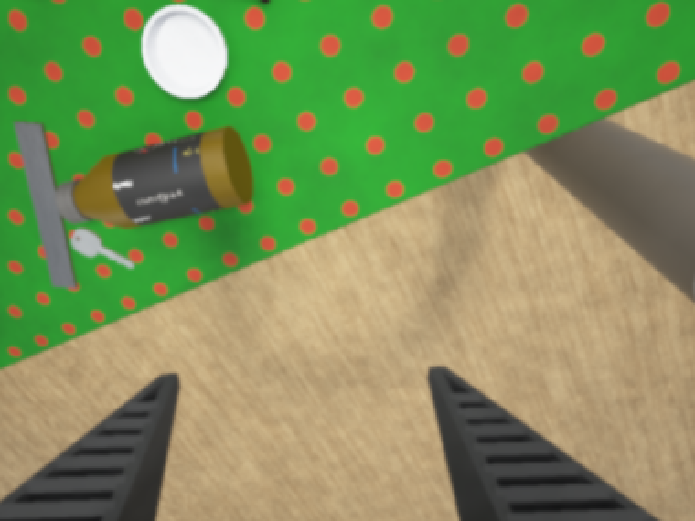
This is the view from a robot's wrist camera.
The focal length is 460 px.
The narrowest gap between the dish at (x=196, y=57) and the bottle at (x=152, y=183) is 1 inch.
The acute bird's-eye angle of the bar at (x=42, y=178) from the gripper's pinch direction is 86°.
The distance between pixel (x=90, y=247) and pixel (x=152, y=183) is 5 inches.
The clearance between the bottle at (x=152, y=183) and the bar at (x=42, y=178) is 1 inch.
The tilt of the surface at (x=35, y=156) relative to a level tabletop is 0°.
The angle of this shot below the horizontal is 61°.
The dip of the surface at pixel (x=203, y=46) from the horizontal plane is 0°.
